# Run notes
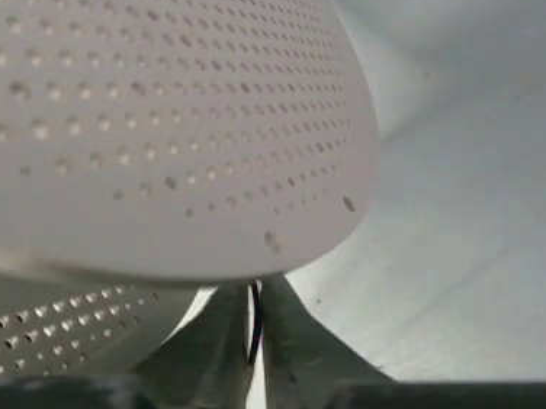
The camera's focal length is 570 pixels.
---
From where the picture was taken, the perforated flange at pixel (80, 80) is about 6.7 cm away.
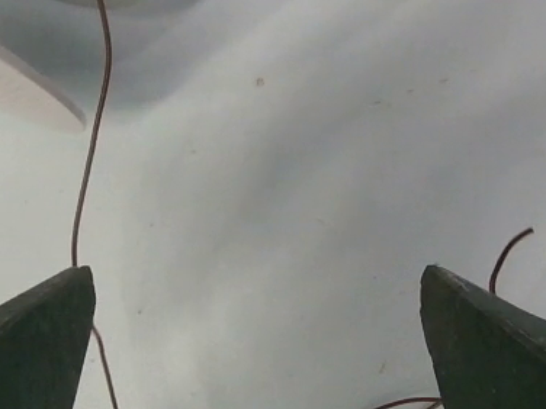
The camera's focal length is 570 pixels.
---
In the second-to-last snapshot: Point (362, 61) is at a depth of 18.6 cm.
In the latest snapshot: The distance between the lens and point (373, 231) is 25.9 cm.
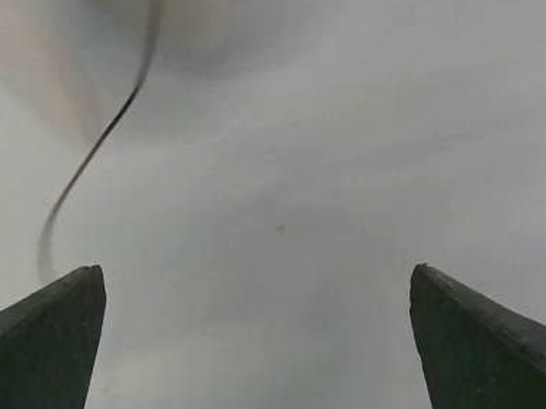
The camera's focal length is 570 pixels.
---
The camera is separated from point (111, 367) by 28.2 cm.
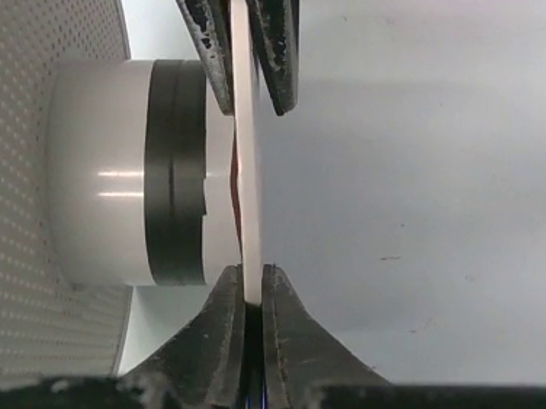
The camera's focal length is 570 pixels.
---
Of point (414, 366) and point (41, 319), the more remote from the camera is point (414, 366).
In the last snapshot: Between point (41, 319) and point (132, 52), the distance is 22.4 cm.
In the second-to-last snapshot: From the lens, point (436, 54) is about 35.8 cm away.
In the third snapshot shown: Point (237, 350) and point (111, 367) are 6.4 cm apart.
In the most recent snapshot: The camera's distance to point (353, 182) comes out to 32.0 cm.
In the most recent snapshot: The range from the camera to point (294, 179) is 31.8 cm.
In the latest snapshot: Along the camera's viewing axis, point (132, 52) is 33.6 cm out.
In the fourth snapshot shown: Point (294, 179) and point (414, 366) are 11.8 cm apart.
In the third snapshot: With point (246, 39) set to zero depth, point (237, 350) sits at -5.3 cm.
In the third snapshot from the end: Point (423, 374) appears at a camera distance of 24.7 cm.
